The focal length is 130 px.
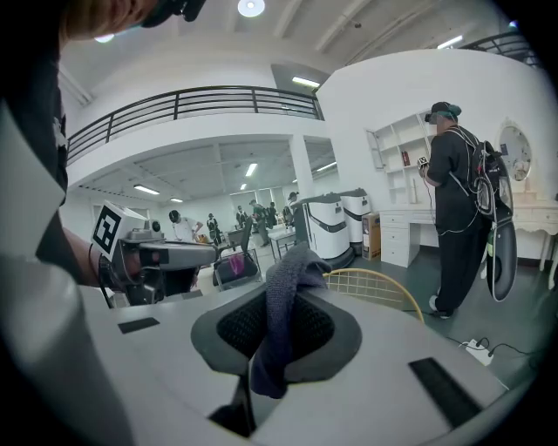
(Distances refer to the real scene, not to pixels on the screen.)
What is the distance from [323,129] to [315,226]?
2284 millimetres

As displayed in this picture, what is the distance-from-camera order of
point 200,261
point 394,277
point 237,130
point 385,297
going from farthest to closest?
point 237,130
point 394,277
point 385,297
point 200,261

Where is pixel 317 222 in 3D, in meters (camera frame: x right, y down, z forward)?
(0.495, 0.046, 1.684)

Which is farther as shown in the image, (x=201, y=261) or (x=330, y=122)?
(x=330, y=122)

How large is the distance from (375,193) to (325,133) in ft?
5.616

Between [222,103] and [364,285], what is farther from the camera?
[222,103]

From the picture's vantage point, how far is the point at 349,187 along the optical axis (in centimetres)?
243.3

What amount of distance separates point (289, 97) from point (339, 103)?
117.7cm

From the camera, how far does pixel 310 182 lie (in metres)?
2.439

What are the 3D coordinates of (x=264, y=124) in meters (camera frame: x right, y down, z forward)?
(-0.272, -1.690, 2.043)

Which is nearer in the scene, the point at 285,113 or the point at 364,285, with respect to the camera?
the point at 364,285

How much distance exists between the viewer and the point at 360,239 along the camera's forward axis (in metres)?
1.848

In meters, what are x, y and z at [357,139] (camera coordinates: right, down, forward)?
(1.380, -1.405, 1.931)

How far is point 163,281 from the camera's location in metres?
0.144

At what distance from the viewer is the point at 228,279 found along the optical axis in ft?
4.152

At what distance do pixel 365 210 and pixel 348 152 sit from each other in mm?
1194

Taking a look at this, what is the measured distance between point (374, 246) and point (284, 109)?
10.213ft

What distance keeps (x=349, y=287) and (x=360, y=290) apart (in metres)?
0.137

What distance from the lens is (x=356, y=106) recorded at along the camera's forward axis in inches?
66.96

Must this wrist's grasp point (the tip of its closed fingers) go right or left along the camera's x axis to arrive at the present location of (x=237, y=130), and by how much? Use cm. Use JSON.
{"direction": "left", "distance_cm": 69.4}

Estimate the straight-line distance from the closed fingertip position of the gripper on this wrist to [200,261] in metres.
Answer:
0.111

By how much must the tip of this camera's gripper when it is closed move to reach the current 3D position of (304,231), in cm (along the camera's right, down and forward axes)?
(36.6, 12.5, 177.8)

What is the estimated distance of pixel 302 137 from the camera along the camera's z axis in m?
2.350

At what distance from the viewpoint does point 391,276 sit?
1.224 m

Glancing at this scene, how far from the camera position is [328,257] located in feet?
5.411

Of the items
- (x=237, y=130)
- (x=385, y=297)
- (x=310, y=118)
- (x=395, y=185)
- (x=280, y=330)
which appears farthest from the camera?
(x=310, y=118)

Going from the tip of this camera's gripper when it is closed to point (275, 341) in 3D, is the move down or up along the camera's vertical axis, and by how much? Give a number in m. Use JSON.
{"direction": "down", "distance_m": 0.037}
